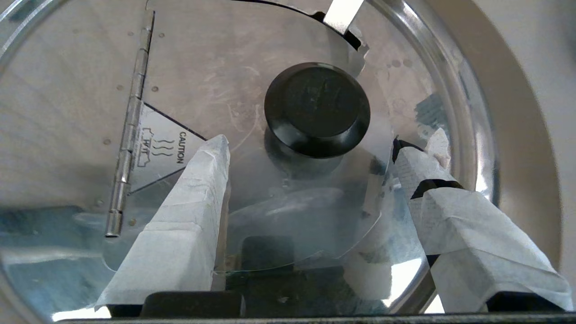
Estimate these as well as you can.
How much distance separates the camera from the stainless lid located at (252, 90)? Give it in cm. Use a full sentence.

Looking through the camera, the stainless lid located at (252, 90) is about 11.2 centimetres away.

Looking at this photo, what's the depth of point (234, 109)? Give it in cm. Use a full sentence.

The depth of point (234, 109) is 11.0 centimetres.

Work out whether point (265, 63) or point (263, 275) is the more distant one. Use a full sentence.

Between point (265, 63) and point (263, 275), the greater distance from the camera belongs to point (265, 63).

